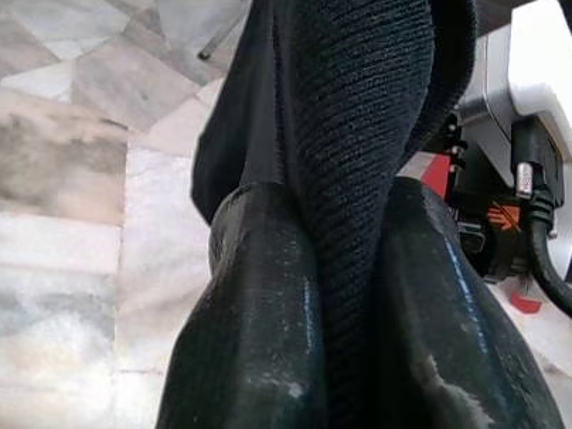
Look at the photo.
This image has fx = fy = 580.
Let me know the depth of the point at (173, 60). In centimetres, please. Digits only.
145.0
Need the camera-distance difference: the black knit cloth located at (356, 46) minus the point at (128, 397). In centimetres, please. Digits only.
-84.1
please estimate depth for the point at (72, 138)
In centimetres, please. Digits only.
122.1
